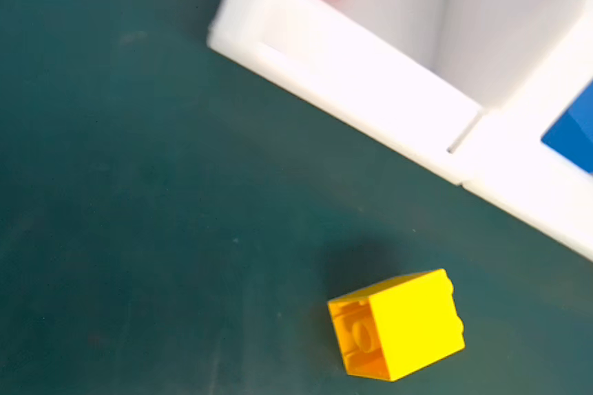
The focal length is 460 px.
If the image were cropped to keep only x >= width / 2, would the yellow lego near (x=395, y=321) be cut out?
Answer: No.
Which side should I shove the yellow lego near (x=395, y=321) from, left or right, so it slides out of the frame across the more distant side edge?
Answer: Right.
